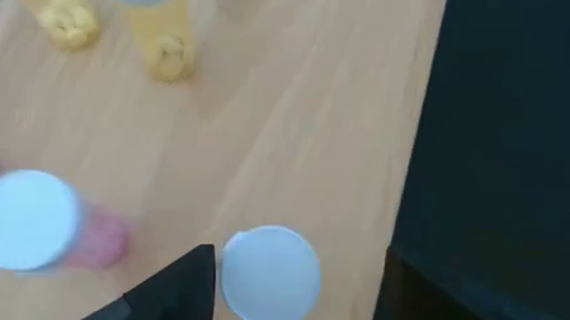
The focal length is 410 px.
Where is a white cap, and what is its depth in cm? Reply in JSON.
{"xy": [28, 212], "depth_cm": 10.6}
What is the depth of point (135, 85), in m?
0.179
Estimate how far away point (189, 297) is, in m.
0.082
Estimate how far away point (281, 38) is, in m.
0.189
